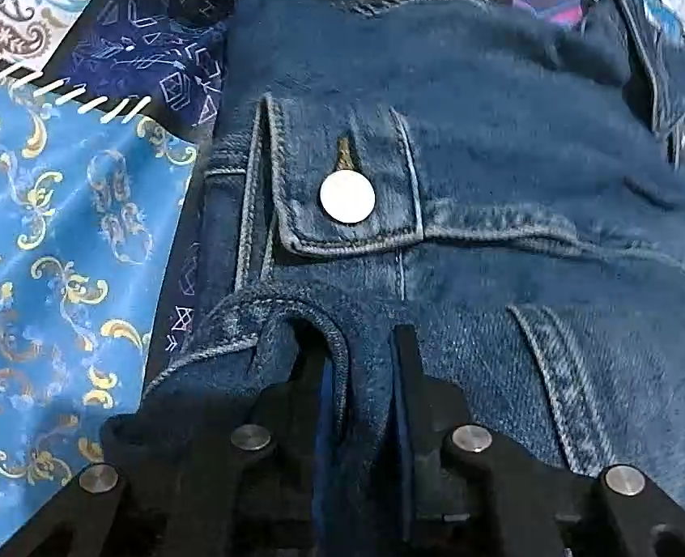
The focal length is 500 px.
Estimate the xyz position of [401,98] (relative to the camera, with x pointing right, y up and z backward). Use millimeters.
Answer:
(22, 67, -177)

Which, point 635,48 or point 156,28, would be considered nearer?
point 156,28

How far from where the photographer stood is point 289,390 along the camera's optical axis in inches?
3.81

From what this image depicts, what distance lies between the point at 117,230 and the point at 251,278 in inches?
2.53

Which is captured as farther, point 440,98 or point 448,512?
point 440,98

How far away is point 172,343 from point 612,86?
251 mm

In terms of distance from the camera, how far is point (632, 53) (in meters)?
0.22

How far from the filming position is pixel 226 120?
164 millimetres

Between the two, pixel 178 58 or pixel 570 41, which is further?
pixel 570 41

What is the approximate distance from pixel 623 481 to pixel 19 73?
0.22 meters

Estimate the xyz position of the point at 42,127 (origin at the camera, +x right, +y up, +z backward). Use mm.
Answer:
(-111, 52, -152)

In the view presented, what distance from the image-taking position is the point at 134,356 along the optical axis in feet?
0.54

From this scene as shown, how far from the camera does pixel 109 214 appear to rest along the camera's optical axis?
16.6 centimetres

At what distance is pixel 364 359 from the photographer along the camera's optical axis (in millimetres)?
110

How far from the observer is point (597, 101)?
22.4cm

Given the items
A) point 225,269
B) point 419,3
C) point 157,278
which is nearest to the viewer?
point 225,269

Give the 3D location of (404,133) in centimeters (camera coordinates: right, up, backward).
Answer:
(2.1, 4.8, -16.1)

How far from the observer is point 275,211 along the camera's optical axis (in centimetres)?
14.0

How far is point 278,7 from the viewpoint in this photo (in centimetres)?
18.2

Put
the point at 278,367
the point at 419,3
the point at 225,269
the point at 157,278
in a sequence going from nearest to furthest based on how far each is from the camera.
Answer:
the point at 278,367 → the point at 225,269 → the point at 157,278 → the point at 419,3

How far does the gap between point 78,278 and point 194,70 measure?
0.10 m

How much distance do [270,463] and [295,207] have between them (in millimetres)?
79

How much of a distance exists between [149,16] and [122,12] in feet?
0.04
